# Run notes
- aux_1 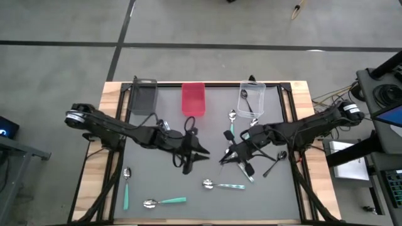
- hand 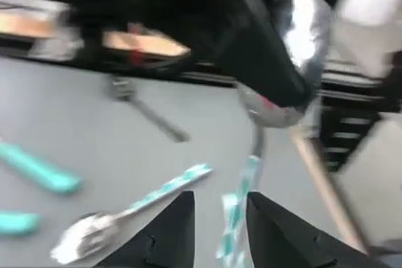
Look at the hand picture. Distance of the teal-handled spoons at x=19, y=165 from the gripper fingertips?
31.8 cm
